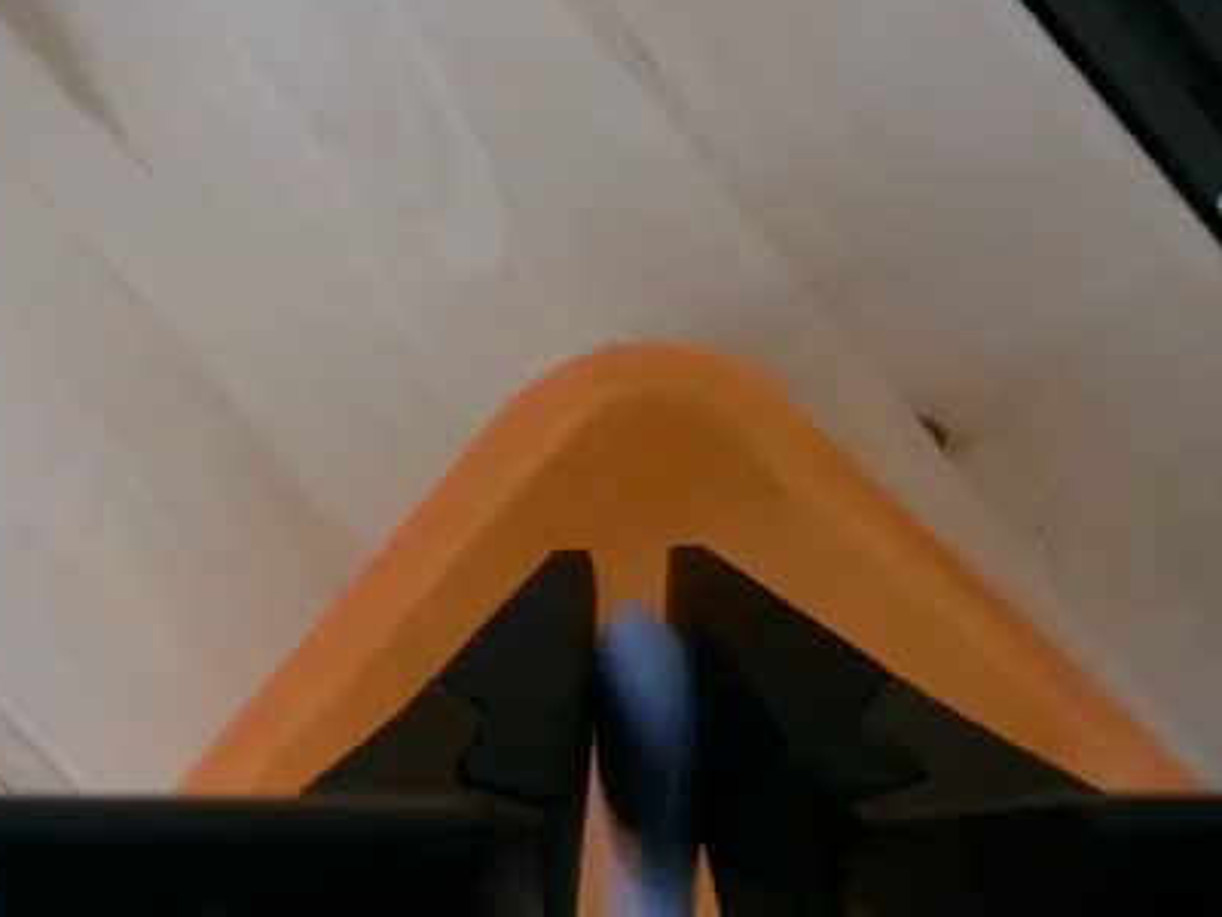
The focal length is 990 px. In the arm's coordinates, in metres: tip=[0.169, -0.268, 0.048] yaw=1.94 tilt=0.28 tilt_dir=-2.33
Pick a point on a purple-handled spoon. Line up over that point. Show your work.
Purple-handled spoon: pixel (636, 738)
Where the gripper would land: (653, 513)
Gap right in the picture ≈ 0.000 m
Gap up in the picture ≈ -0.004 m
Picture right, in the arm's axes = (cos(yaw), sin(yaw)) = (cos(1.94), sin(1.94)) = (-0.361, 0.933)
Picture up, in the arm's axes = (-sin(yaw), cos(yaw)) = (-0.933, -0.361)
Move = gap right × picture right + gap up × picture up = 0.000 × (-0.361, 0.933) + (-0.004) × (-0.933, -0.361) = (0.004, 0.001) m
Target = tip + move = (0.169, -0.268) + (0.004, 0.001) = (0.173, -0.267) m
Distance to move = √(0.004² + 0.001²) = 0.004 m
Lined up already (within 0.02 m)? 0.004 < 0.02, so yes
